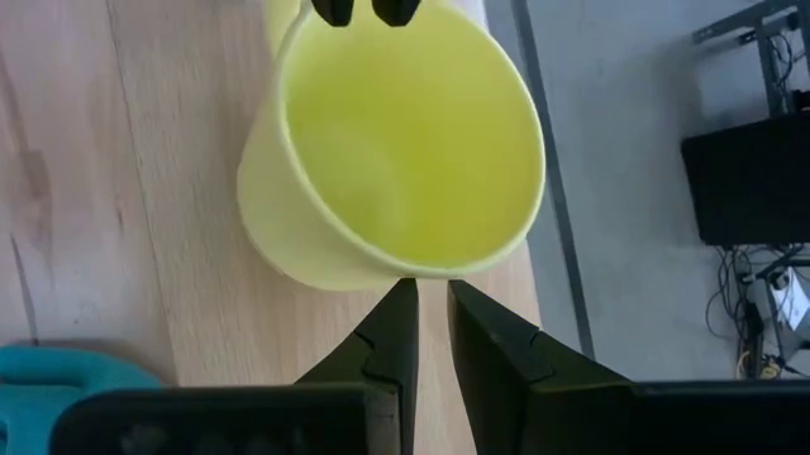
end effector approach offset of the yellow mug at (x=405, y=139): 0.065 metres
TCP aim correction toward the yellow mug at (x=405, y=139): left: 0.010 metres, up: 0.031 metres
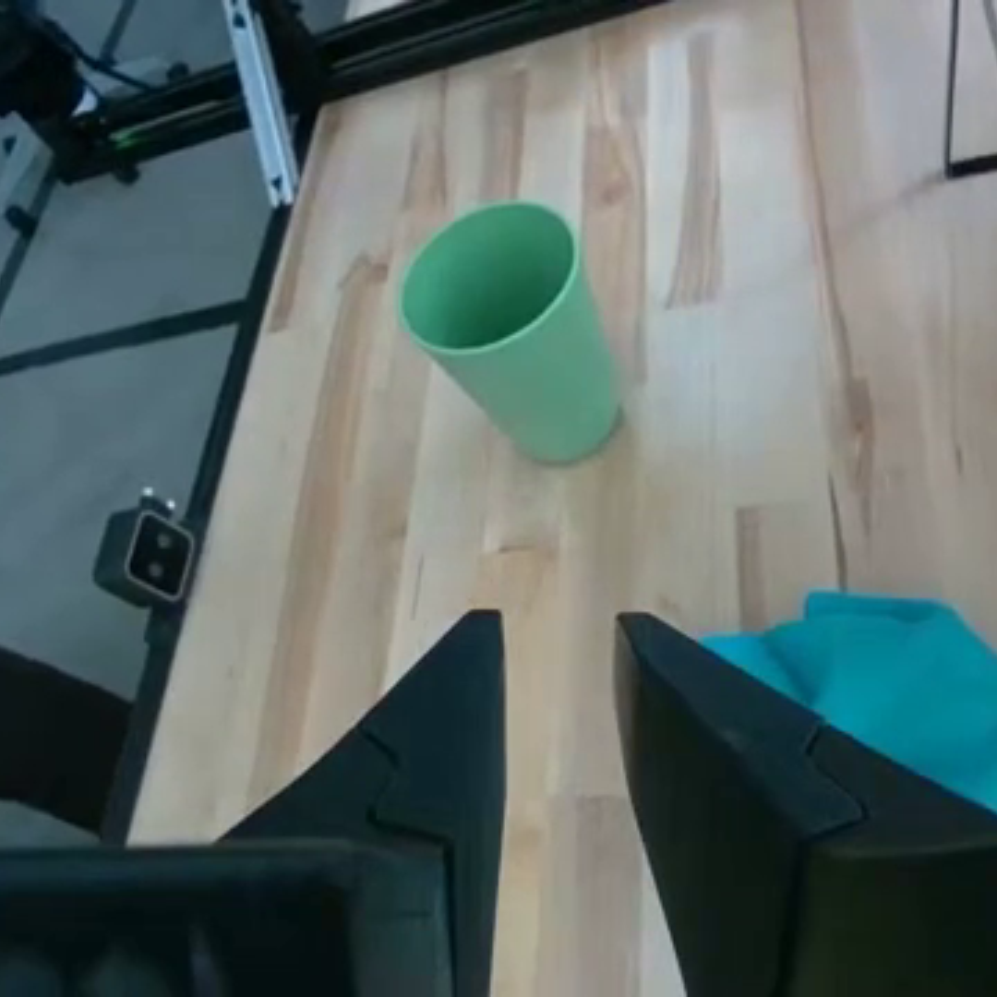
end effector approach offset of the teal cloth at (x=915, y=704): 0.176 metres
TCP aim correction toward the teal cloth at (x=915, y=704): right: 0.139 metres, down: 0.126 metres
